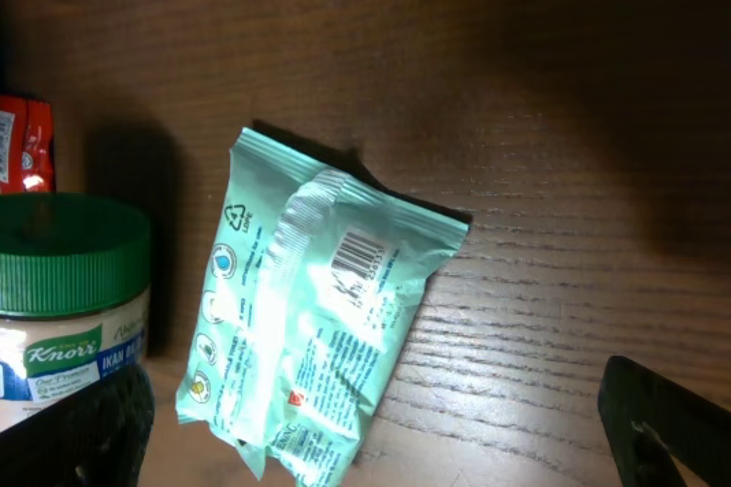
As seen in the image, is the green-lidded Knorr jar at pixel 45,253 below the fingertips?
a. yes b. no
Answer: b.
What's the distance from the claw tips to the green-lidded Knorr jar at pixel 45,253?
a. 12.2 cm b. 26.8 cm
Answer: a.
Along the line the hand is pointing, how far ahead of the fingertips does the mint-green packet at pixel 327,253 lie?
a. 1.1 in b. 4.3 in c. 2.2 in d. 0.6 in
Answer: c.
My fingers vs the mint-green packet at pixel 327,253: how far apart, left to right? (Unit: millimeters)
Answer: left 13 mm
